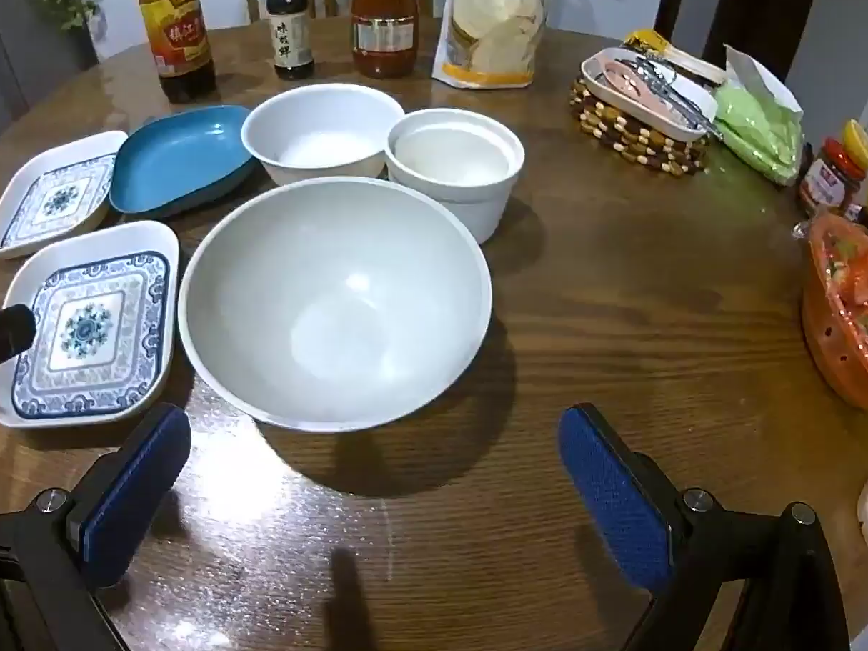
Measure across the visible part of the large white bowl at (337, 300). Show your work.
Physical span: about 14.1 cm
Opposite edges: (178, 304), (491, 304)
Span in pixels = 491 - 178 = 313 px
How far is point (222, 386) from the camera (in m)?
0.162
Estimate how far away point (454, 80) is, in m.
0.423
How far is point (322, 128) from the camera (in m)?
0.350
